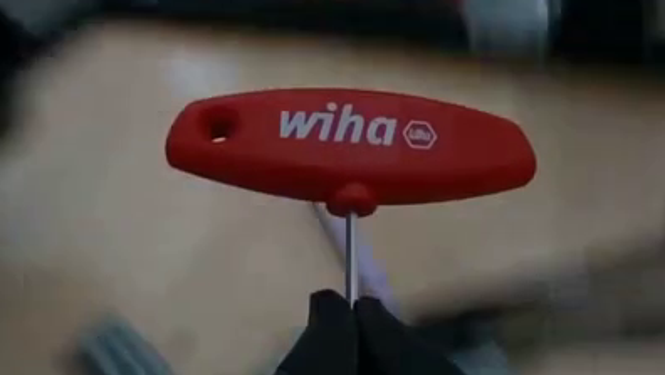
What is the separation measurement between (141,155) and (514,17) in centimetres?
27.3

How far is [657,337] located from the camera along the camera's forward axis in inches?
8.47

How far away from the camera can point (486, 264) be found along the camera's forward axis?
245 mm

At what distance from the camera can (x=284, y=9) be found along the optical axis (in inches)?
17.33

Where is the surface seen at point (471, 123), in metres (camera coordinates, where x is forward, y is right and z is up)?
(0.120, 0.029, 0.013)

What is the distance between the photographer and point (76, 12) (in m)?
0.431

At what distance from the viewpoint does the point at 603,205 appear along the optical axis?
278mm

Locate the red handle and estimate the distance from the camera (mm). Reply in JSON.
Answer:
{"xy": [257, 137], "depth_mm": 114}

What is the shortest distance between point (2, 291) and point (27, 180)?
83mm

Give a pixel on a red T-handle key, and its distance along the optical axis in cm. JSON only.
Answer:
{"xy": [353, 150], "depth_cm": 11.4}

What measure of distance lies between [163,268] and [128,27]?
11.36 inches

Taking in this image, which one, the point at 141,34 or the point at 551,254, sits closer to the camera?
the point at 551,254

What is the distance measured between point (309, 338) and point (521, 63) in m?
0.353

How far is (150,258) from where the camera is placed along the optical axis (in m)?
0.246

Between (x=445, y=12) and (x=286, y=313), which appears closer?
(x=286, y=313)

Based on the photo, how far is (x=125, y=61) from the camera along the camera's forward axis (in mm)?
405

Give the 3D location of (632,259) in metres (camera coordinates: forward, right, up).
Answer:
(0.249, 0.133, -0.033)

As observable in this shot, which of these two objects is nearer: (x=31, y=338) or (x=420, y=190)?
(x=420, y=190)

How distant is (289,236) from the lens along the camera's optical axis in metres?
0.259
